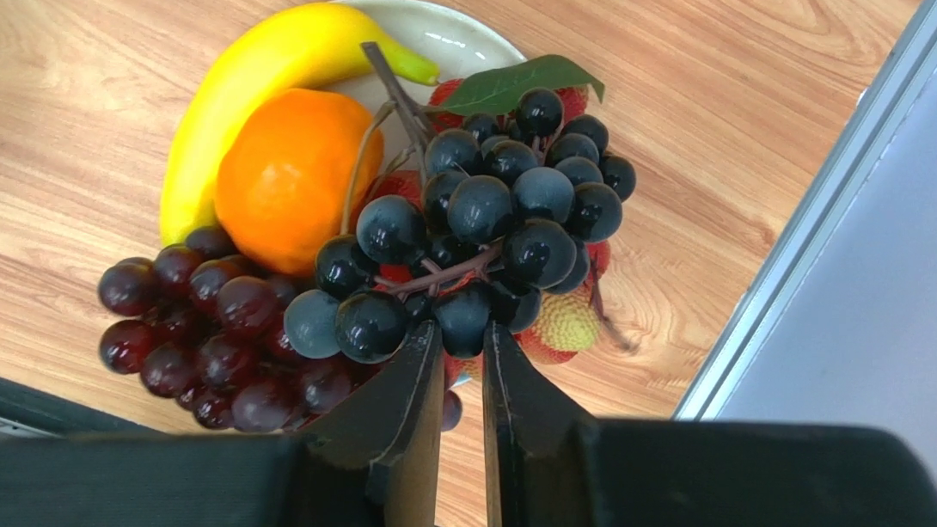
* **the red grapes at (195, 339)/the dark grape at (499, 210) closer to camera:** The dark grape.
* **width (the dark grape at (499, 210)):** 1.7 cm.
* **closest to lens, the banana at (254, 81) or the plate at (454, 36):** The banana.
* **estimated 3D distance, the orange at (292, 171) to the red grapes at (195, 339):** 7.4 cm.
